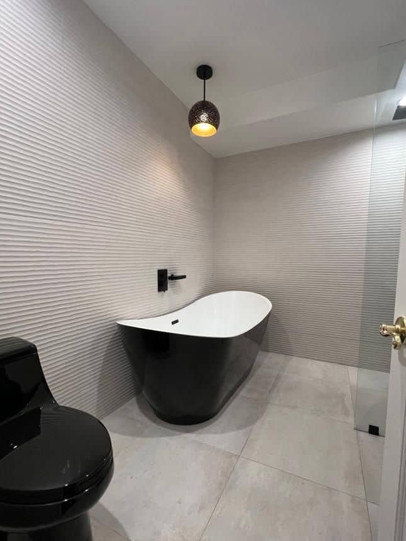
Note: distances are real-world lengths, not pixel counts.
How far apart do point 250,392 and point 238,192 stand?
2.28 meters

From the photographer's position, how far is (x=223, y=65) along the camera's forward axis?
6.45 feet

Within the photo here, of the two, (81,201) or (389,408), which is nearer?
(389,408)

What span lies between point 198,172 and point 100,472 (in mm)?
2743

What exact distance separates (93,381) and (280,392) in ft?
4.88

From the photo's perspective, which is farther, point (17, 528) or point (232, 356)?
point (232, 356)

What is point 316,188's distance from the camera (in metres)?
2.62

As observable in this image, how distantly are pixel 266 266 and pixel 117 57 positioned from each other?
7.52 feet

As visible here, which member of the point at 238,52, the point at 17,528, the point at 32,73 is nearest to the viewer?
the point at 17,528

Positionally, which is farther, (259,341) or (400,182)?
(259,341)

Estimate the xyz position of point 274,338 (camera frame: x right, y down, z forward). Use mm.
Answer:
(873, 847, 2858)

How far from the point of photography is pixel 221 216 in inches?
124

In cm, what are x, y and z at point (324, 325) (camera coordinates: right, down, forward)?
(135, 62, 260)

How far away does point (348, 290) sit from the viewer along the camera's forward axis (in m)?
2.50

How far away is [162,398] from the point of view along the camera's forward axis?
4.98 ft

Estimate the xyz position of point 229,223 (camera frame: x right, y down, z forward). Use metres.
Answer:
(0.34, -0.59, 3.11)

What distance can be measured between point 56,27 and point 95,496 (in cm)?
216

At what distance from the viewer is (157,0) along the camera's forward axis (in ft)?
5.00

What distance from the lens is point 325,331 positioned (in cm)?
259

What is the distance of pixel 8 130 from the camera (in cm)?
118

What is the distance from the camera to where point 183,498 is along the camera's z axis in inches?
41.6

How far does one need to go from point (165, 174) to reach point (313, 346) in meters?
2.40

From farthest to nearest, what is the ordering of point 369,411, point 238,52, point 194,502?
point 238,52
point 369,411
point 194,502
